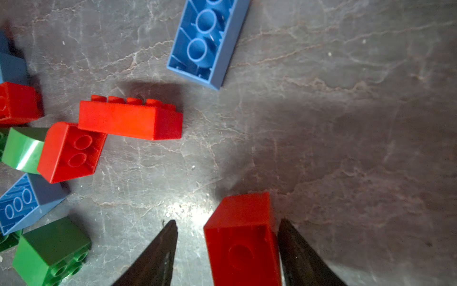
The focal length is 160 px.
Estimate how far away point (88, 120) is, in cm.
11.0
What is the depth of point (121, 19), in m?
0.14
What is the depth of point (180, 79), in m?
0.13
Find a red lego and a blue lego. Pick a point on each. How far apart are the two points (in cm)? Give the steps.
Red lego: pixel (151, 121), depth ≈ 9.7 cm
Blue lego: pixel (211, 19), depth ≈ 9.9 cm
Difference across the image ≈ 6.9 cm
Depth difference = 9.9 − 9.7 = 0.2 cm
Total distance = √(difference across the image² + depth difference²) = √(6.9² + 0.2²) = 6.9 cm
